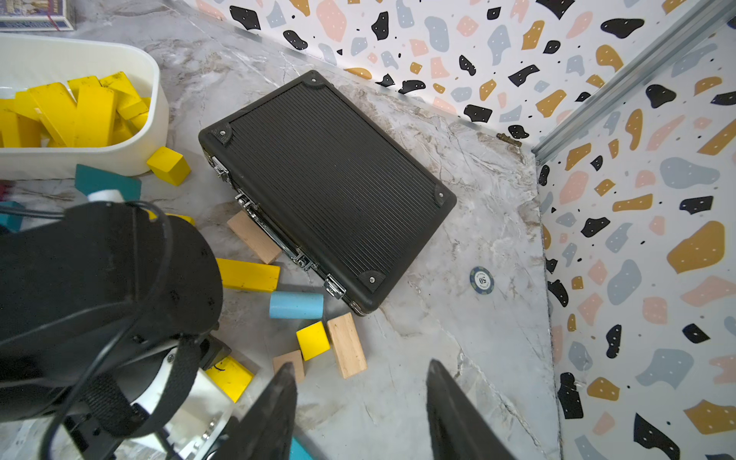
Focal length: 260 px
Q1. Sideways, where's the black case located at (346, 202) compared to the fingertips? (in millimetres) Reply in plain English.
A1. With respect to the gripper tips, the lateral displacement of the black case located at (346, 202) is 23 mm to the left.

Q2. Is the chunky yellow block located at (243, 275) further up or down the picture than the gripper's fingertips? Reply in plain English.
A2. In the picture, the chunky yellow block located at (243, 275) appears further up.

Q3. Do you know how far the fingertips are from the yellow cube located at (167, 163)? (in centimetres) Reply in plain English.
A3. The yellow cube located at (167, 163) lies roughly 36.0 cm from the fingertips.

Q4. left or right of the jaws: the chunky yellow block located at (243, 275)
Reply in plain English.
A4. Relative to the end effector, the chunky yellow block located at (243, 275) falls on the left.

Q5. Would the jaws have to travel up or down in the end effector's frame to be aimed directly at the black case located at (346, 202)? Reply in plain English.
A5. For pointing at the black case located at (346, 202), the required vertical shift in gripper coordinates is down.

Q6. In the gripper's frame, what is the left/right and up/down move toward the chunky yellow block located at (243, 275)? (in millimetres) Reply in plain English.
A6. To line the gripper up with the chunky yellow block located at (243, 275) in its own frame, it should move 144 mm to the left and 97 mm down.

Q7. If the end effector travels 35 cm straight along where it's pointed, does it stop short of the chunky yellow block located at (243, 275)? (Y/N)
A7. N

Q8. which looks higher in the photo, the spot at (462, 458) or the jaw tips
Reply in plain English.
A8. In the photo, the jaw tips appear higher than the spot at (462, 458).

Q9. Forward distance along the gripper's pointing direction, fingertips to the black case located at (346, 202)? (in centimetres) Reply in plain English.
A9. Projected onto the approach axis, the distance from the fingertips to the black case located at (346, 202) comes to 24.2 cm.

